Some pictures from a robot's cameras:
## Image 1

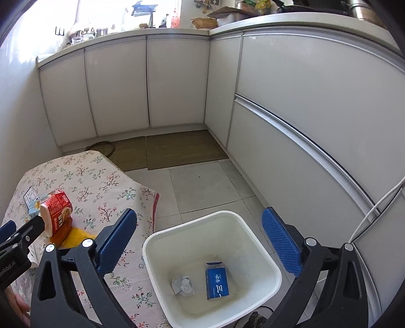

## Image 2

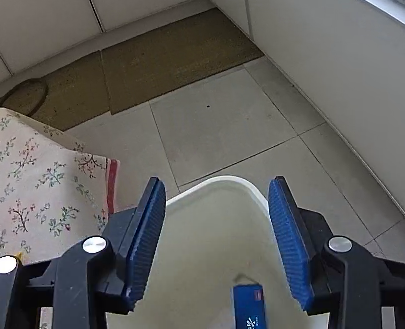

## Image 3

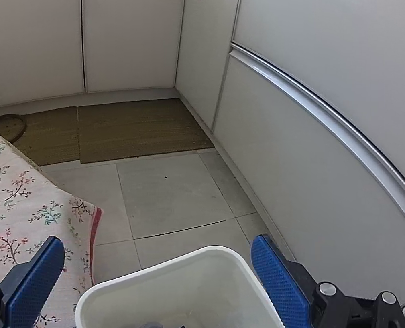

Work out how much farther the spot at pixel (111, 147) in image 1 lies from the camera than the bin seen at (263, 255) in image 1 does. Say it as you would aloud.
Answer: Seventy-one centimetres
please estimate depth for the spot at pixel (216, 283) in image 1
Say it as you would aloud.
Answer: Thirty-seven centimetres
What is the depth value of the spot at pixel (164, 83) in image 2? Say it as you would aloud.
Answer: Eighty-nine centimetres
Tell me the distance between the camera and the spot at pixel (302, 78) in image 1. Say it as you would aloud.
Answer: Thirty-one centimetres
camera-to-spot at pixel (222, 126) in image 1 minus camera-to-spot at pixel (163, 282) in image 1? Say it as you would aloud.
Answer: Sixty centimetres
